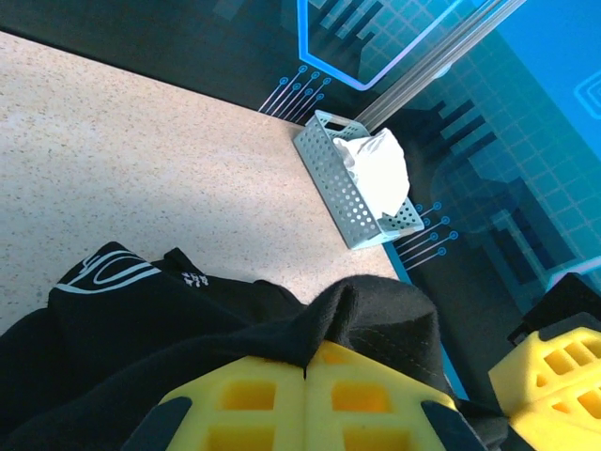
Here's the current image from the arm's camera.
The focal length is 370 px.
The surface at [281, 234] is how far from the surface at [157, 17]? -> It's about 0.362 meters.
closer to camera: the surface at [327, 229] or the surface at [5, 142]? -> It looks like the surface at [5, 142] is nearer.
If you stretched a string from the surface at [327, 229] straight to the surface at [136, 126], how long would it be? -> The distance is about 0.369 meters.
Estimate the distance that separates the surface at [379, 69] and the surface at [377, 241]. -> Around 0.368 meters.
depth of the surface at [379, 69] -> Around 0.775 meters.
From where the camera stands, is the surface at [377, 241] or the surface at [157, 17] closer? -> The surface at [157, 17] is the nearer one.
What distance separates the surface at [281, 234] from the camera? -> Its depth is about 0.602 meters.
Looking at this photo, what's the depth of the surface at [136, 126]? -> I'd estimate 0.511 meters.
